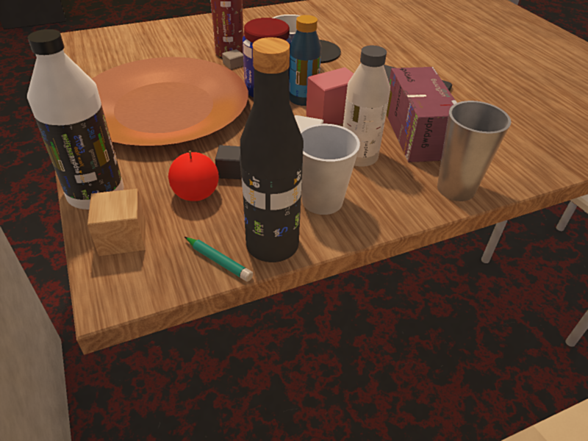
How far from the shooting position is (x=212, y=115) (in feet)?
2.422

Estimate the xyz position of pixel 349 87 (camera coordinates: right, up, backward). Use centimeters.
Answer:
(6.8, 16.4, -61.0)

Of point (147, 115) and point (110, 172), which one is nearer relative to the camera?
point (110, 172)

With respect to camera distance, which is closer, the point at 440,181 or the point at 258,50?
the point at 258,50

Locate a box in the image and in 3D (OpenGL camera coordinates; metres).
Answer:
[419,112], at (0.161, 0.139, -0.637)

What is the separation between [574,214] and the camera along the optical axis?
198.3cm

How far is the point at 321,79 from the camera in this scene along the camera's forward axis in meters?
0.705

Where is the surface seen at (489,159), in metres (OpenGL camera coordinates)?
(0.226, 0.070, -0.576)

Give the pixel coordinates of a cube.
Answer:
(117, 222)

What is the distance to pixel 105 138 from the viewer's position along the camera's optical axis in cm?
55.9

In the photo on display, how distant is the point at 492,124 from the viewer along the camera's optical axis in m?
0.591

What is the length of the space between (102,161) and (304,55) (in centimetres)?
32.9

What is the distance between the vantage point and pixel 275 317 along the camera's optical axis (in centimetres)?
159.1

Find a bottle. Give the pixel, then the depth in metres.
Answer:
[271,158], 0.445 metres

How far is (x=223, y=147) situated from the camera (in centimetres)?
63.9

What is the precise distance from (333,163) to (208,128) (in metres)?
0.242

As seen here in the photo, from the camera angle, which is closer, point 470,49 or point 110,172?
point 110,172

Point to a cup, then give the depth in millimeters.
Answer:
(470, 147), 559 millimeters

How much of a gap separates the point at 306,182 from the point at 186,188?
0.458ft

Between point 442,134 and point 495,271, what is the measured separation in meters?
1.253
